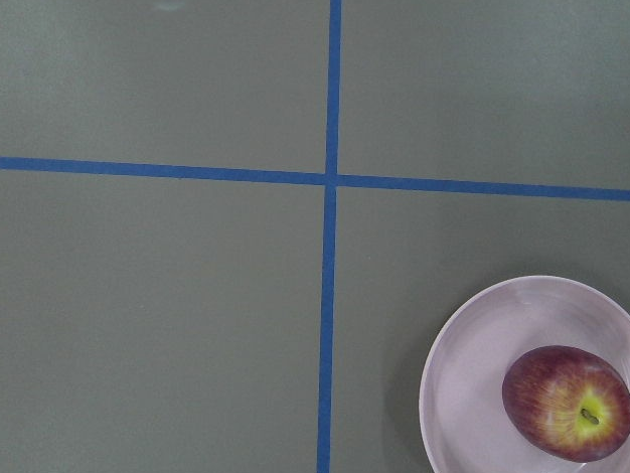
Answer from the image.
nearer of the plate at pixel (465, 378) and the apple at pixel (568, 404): apple
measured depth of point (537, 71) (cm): 41.5
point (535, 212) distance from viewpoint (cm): 40.1
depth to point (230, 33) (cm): 39.5
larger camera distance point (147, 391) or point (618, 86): point (618, 86)
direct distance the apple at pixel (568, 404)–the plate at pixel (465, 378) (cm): 8.0
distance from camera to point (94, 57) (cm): 38.3
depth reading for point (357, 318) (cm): 37.8
